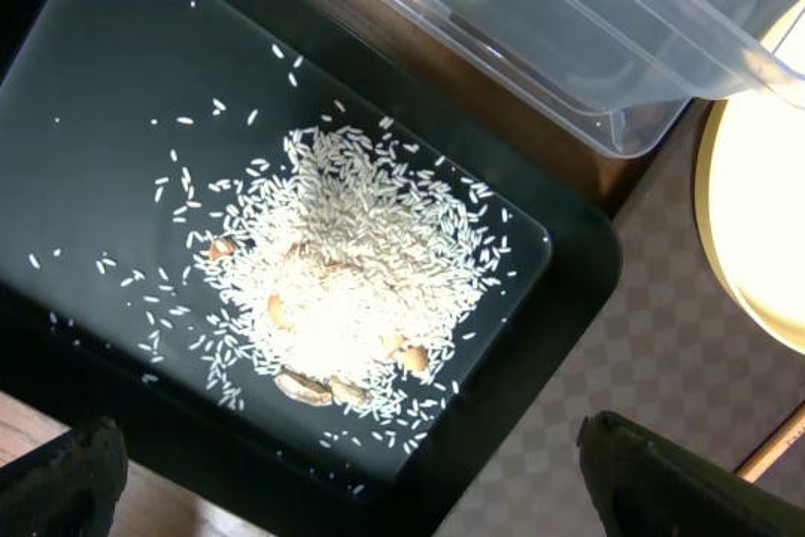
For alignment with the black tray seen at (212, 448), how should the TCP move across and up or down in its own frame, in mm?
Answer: You'd move 63mm left and 100mm down.
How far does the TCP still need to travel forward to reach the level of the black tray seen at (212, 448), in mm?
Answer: 93mm more.
